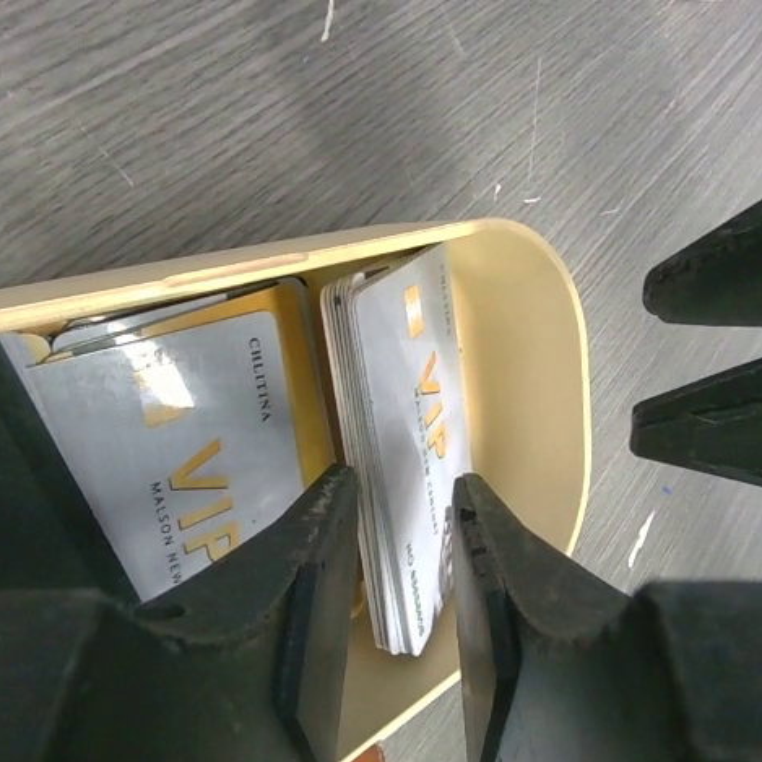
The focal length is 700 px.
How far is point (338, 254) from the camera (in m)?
0.122
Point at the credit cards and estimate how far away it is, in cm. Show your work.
Location: (406, 406)
Opposite edges: (384, 269), (427, 640)
Size in pixels = sqrt((427 - 384)^2 + (640 - 269)^2) = 373 px
True size ≈ 8.7 cm
Depth = focal length * true size / size in pixels = 700 * 8.7 / 373 = 16.3 cm
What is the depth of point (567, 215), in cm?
23.9
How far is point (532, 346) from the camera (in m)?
0.186
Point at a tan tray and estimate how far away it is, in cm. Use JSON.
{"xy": [536, 374], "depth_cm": 18.8}
